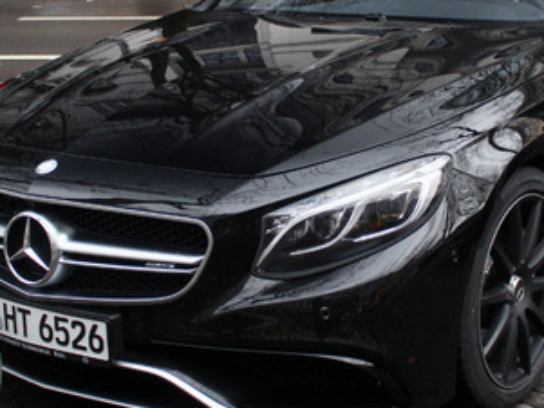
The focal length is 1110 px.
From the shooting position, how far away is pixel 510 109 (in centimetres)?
341

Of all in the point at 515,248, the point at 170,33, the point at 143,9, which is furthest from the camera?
the point at 143,9

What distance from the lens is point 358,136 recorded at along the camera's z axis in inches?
124

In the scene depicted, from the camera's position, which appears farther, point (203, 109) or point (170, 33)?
point (170, 33)

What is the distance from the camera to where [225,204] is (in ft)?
9.62

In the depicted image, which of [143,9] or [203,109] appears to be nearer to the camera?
[203,109]

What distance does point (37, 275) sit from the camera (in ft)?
10.3

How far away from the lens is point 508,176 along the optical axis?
3276 millimetres

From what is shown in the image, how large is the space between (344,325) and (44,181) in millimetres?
972

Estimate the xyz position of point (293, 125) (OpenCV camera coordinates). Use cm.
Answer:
(6, -23, 324)

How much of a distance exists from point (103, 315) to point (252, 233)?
459 millimetres

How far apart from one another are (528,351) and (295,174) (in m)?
1.06

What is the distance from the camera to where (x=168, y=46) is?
4.24 meters

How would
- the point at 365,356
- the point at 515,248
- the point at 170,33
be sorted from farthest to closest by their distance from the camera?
1. the point at 170,33
2. the point at 515,248
3. the point at 365,356

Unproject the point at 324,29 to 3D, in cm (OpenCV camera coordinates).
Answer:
(20, -68, 426)

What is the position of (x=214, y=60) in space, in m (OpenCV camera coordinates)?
(-0.21, -0.51, 3.93)

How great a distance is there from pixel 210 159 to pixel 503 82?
1056 millimetres

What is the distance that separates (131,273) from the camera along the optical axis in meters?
3.02

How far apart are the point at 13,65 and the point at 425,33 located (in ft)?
22.6

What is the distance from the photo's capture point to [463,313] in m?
3.10

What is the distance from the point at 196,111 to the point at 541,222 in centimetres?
117

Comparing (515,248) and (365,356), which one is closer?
(365,356)

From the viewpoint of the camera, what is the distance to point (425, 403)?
10.0ft
